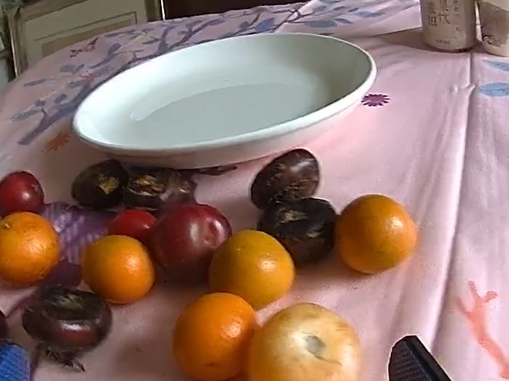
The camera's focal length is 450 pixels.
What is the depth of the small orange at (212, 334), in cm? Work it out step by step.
Actual size ≈ 3.5 cm
Edges: (200, 379), (224, 293)
Apparent size = √((224 - 200)² + (379 - 293)²) = 89 px
Depth = focal length × actual size / apparent size = 450 × 3.5 / 89 = 17.7 cm
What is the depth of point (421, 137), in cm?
29.1
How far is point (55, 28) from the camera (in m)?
1.419
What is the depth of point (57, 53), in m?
0.794
